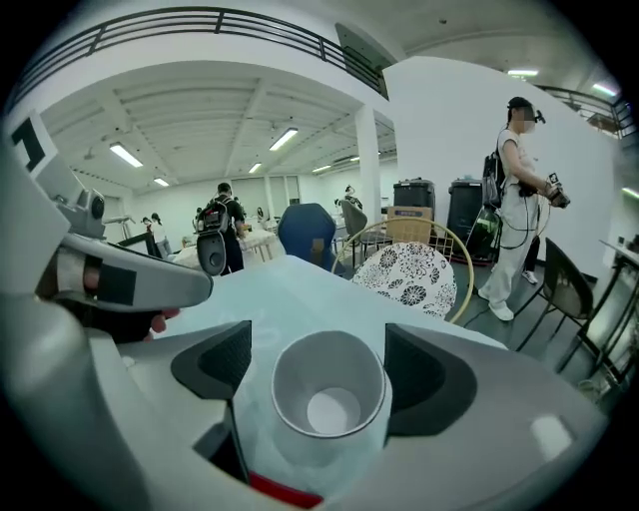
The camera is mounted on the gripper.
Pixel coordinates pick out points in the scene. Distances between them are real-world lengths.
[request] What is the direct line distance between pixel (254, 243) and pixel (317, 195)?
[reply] Approx. 380.9 centimetres
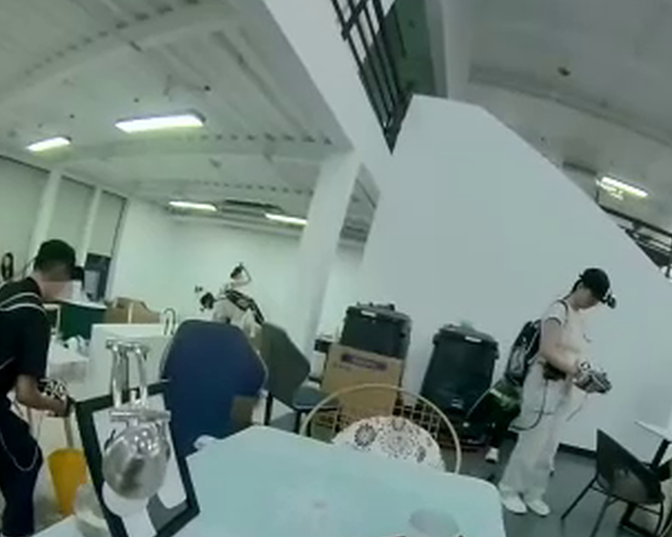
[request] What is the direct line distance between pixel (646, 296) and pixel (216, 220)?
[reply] Approx. 641.5 centimetres
